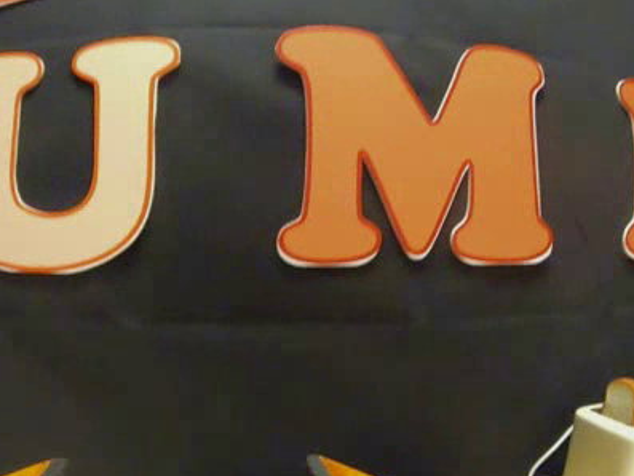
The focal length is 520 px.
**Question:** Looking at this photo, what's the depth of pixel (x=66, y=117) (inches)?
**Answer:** 20.8 inches

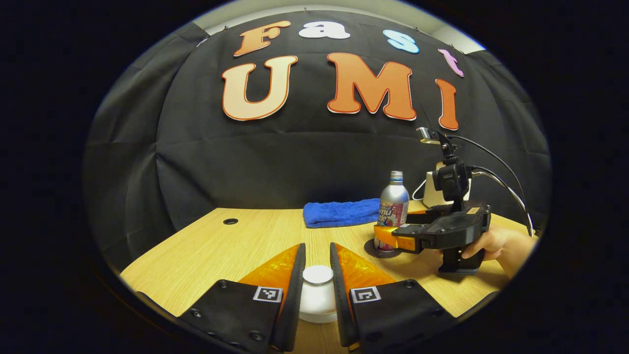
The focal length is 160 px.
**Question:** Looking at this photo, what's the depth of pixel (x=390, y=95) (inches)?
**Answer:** 18.4 inches

